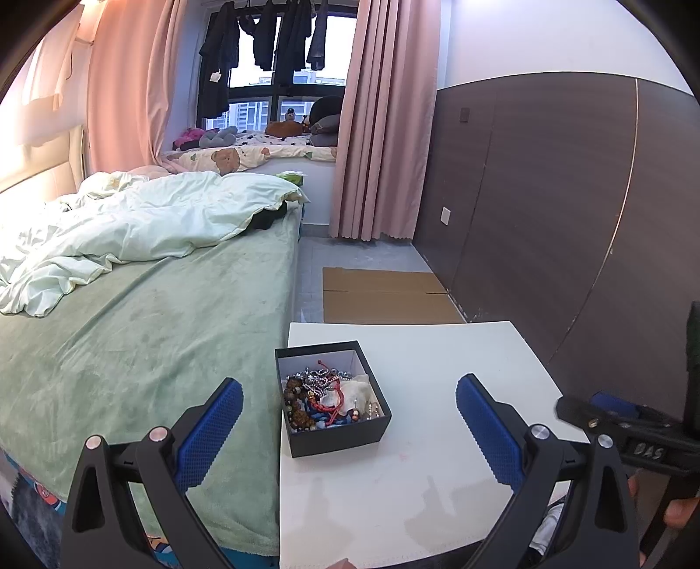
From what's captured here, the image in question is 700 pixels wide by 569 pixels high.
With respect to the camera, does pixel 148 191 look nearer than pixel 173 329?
No

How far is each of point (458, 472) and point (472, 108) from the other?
155.0 centimetres

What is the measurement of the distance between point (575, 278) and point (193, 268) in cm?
107.9

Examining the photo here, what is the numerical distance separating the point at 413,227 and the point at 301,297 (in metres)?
1.026

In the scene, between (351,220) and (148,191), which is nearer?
(148,191)

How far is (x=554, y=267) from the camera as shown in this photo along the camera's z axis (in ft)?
2.318

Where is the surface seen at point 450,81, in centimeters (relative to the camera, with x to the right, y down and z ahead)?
(66.6, -144.7, 124.8)

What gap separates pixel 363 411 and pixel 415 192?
1.727 meters

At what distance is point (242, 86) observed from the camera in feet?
6.181

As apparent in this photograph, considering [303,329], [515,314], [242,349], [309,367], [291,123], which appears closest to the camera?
[309,367]

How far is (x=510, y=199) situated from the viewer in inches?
35.72

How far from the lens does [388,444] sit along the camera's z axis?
0.932ft

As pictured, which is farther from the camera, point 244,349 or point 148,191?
point 148,191

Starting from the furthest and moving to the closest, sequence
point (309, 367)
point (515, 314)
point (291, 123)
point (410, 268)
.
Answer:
point (291, 123)
point (410, 268)
point (515, 314)
point (309, 367)

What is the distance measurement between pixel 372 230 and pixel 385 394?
160.3cm

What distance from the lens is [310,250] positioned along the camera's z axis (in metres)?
1.753

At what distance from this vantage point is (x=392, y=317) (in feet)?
4.063

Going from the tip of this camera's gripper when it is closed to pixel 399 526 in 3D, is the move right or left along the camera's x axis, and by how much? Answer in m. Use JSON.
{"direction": "right", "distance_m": 0.050}

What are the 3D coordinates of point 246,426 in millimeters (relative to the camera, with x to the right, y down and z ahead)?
(-125, 151, 282)

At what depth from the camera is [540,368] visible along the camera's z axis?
395mm

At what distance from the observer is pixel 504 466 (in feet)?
0.207

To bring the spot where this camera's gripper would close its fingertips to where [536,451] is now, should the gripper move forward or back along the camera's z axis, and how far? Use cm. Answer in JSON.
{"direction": "back", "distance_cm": 7.4}

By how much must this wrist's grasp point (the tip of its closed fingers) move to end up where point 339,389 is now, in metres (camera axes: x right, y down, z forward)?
(-0.012, 0.067, 0.165)

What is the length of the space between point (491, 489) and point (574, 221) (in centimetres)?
80.9

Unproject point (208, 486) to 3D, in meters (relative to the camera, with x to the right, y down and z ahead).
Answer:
(-0.151, 0.199, 0.206)

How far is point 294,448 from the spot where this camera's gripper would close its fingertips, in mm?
172

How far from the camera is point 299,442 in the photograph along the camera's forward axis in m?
0.236
